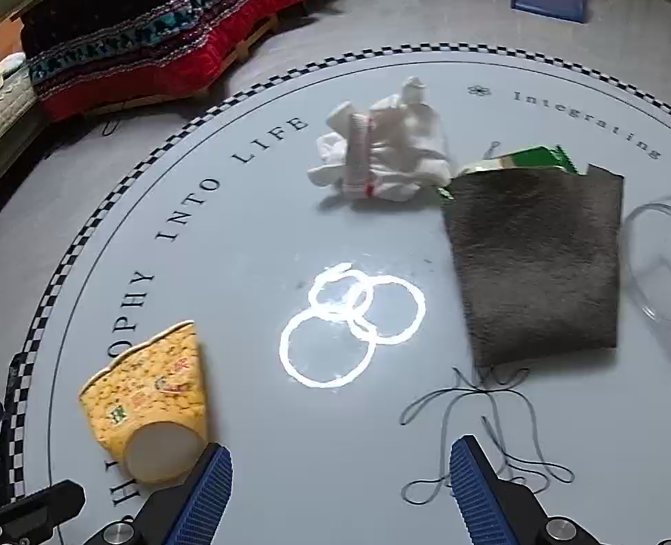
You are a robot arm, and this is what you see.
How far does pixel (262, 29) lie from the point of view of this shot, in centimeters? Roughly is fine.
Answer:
157 centimeters.
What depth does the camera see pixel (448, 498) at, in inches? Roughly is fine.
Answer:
7 inches.
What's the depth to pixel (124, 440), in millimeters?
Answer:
198 millimeters.
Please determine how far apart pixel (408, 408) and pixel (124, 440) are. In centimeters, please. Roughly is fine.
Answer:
16 centimeters.
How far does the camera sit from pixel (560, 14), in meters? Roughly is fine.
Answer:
1.48 meters.
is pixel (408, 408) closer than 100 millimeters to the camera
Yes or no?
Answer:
No.
